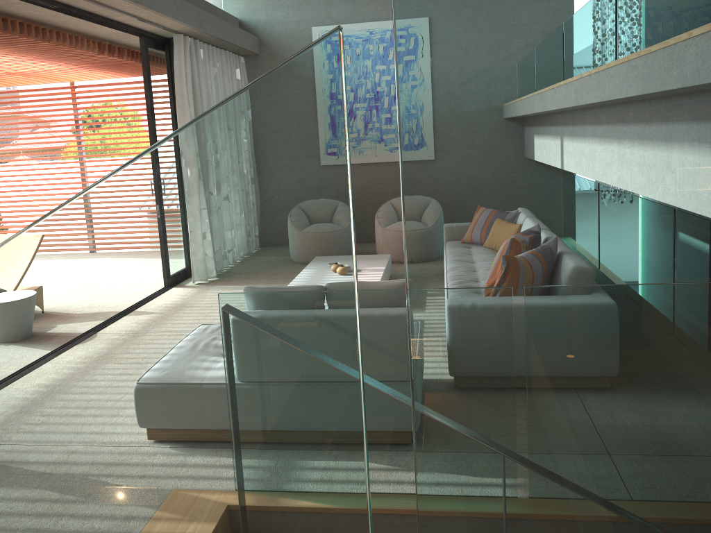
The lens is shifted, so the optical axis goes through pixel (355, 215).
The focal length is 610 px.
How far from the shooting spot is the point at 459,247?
0.53 m

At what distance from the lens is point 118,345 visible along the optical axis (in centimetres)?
59

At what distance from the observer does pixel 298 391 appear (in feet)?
1.87

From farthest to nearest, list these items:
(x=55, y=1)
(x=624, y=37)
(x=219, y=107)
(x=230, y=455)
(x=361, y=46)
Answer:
(x=361, y=46), (x=55, y=1), (x=230, y=455), (x=219, y=107), (x=624, y=37)

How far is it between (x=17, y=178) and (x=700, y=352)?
21.1m

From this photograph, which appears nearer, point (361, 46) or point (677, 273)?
point (677, 273)

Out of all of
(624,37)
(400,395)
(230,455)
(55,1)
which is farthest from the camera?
(55,1)

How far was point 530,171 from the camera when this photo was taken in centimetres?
52

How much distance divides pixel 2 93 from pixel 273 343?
36.9ft

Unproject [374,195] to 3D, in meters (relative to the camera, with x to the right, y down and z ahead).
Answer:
(0.29, -0.30, 9.34)

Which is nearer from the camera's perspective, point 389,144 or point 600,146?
point 600,146

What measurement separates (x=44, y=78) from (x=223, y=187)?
9.92 metres

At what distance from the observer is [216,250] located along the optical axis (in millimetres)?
563

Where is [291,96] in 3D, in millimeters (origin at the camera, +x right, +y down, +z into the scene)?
(-56, -104, 534)

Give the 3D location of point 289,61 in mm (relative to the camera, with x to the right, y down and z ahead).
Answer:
(-57, -133, 530)

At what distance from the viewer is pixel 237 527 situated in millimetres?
600

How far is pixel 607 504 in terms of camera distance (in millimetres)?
546

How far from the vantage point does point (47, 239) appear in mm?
585

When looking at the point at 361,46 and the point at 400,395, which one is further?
the point at 361,46

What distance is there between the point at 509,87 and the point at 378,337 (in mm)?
2353

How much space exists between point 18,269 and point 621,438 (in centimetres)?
58

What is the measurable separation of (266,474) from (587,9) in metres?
0.50

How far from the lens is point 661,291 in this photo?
1.69ft
